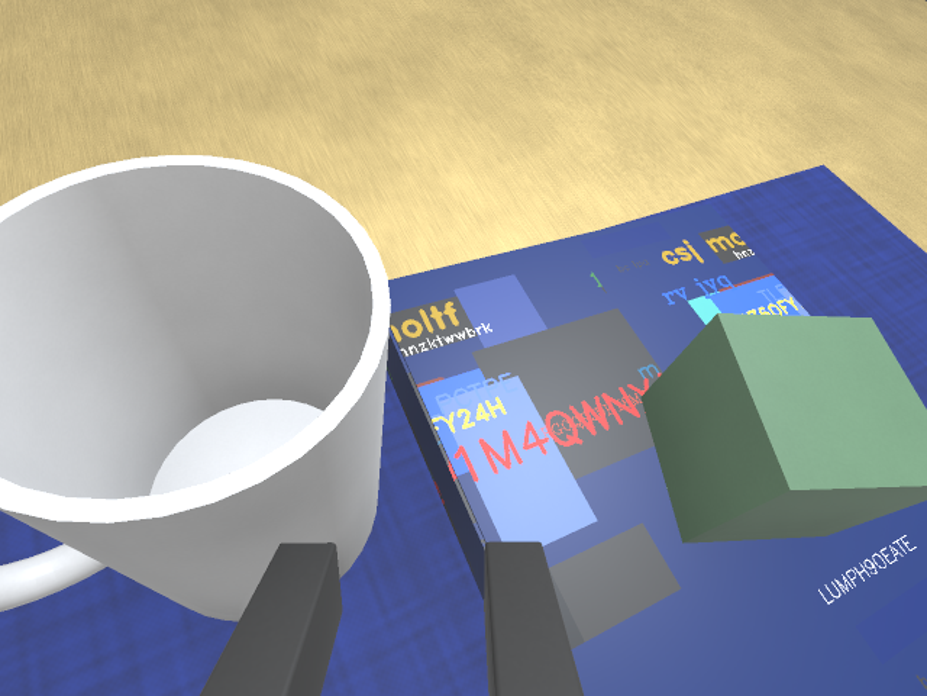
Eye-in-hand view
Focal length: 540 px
Prompt: How far forward must the end effector still travel before its fingertips draw even with the block at (787, 428) (m)? Format: JSON
Response: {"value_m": 0.045}

Prompt: What distance is the book at (587, 479) from the robot's fingertips (m)? Format: JSON
Response: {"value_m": 0.091}

Prompt: In the approach direction, what's the distance between the fingertips and the mug at (187, 376) (m)? Format: JSON
Response: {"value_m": 0.077}

